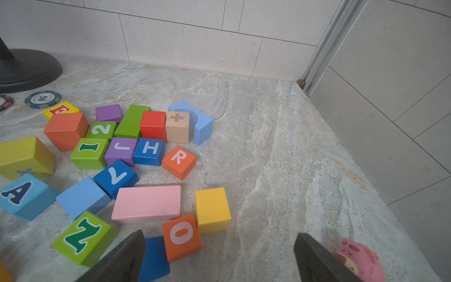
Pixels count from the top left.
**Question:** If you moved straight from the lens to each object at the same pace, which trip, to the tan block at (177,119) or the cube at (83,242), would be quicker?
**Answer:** the cube

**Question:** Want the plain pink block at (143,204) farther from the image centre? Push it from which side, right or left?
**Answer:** right

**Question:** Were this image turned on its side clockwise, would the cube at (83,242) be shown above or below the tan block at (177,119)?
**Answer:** above

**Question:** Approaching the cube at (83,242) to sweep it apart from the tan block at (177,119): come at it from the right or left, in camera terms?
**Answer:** right

